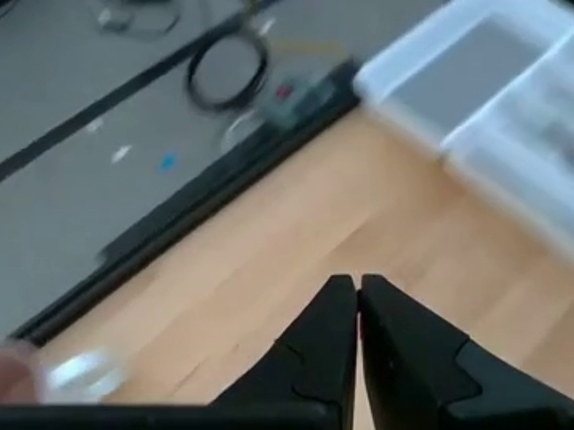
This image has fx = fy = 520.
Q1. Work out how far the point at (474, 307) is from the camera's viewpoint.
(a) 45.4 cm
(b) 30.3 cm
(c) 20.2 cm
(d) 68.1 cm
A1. a

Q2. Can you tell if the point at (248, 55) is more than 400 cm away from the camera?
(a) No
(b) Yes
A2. a

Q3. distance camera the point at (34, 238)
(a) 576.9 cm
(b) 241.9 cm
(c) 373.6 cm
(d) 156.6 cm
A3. d

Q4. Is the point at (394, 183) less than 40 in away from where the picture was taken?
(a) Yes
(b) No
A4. a

